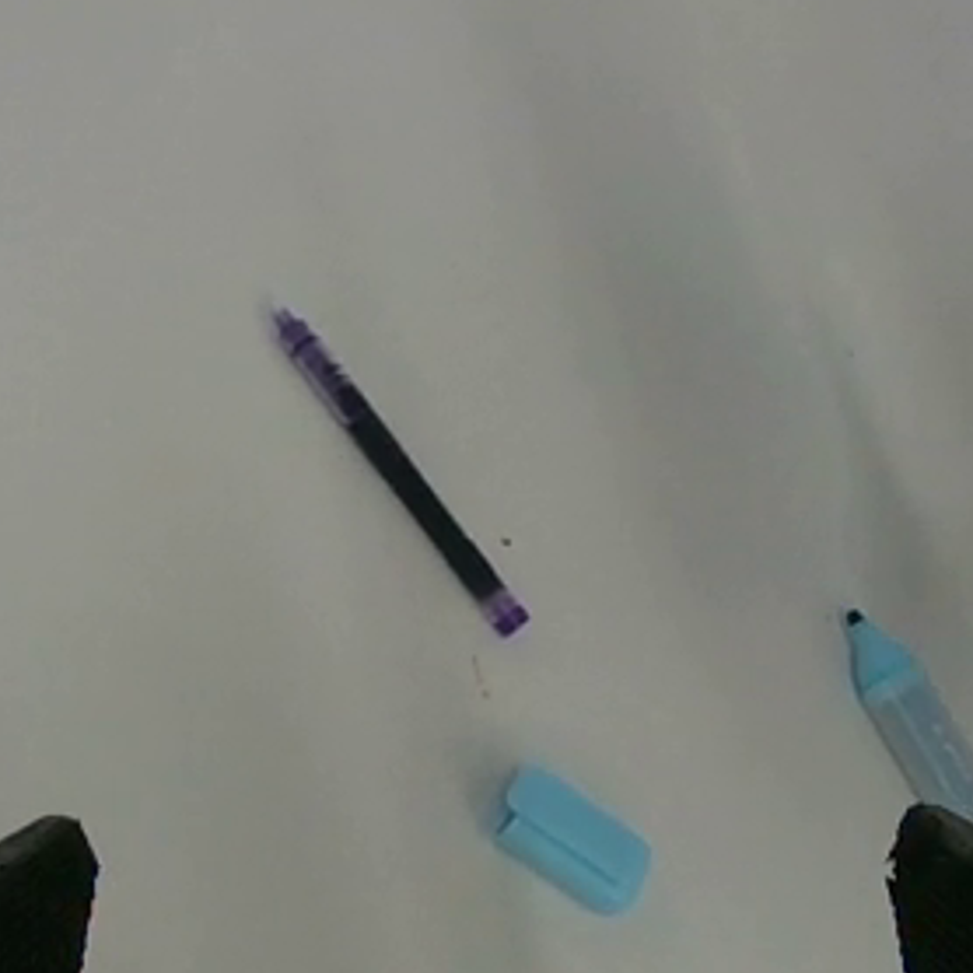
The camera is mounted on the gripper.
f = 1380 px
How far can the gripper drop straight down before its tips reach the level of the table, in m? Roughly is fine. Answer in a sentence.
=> To bring its tips level with the table, the hand must descend 0.19 meters.
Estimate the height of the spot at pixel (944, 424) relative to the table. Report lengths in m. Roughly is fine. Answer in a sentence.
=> The spot at pixel (944, 424) is 0.00 meters above the table.
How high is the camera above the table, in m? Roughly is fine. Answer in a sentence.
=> The camera is 0.33 meters above the table.
